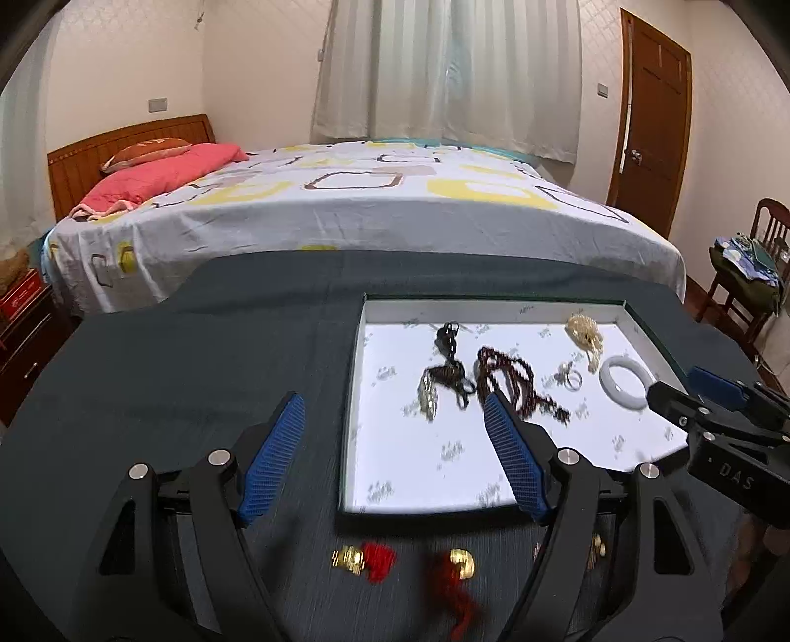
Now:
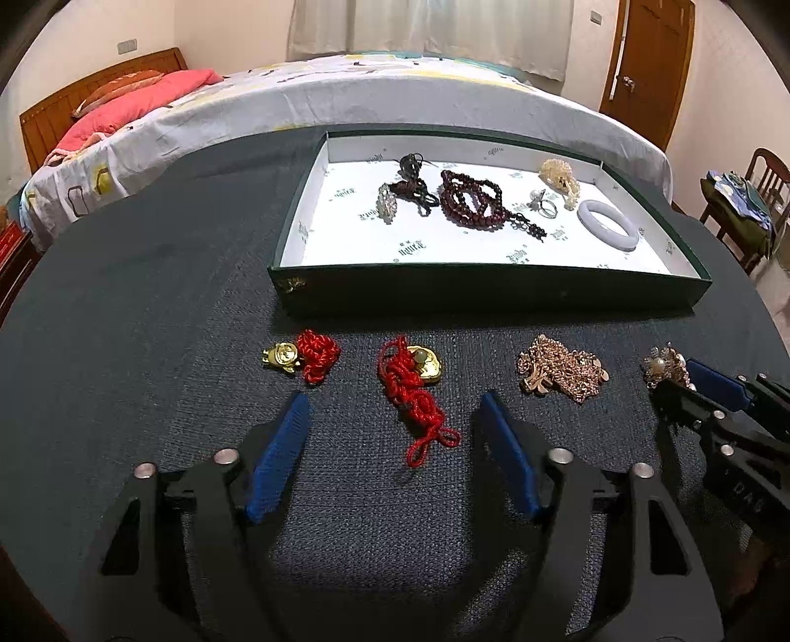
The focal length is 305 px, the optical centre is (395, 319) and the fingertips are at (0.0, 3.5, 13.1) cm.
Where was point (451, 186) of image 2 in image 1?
[486, 367]
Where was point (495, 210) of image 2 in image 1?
[527, 398]
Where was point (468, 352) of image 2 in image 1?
[497, 549]
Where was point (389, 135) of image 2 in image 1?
[425, 299]
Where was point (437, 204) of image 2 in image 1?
[473, 392]
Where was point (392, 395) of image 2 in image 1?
[437, 592]
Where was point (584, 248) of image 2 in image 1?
[604, 420]
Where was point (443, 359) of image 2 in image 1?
[476, 557]
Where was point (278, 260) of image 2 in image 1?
[344, 492]
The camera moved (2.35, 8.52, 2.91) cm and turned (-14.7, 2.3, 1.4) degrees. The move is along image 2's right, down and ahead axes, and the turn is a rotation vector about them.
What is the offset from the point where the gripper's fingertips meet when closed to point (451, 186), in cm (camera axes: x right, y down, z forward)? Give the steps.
Match in image 1: (486, 367)
Lens distortion: too large to triangulate
Estimated depth ≈ 22.4 cm
Right of the camera ≈ 4.4 cm
Down from the camera ≈ -10.6 cm
Offset = (right, down, depth) - fingertips = (4.4, -10.6, 22.4) - (0.0, 3.5, 13.1) = (4.4, -14.1, 9.3) cm
Between the fingers? no
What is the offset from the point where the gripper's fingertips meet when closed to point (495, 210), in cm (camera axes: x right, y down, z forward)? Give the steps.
Match in image 1: (527, 398)
Lens distortion: too large to triangulate
Estimated depth ≈ 21.4 cm
Right of the camera ≈ 7.7 cm
Down from the camera ≈ -8.3 cm
Offset = (right, down, depth) - fingertips = (7.7, -8.3, 21.4) - (0.0, 3.5, 13.1) = (7.7, -11.8, 8.3) cm
Between the fingers? no
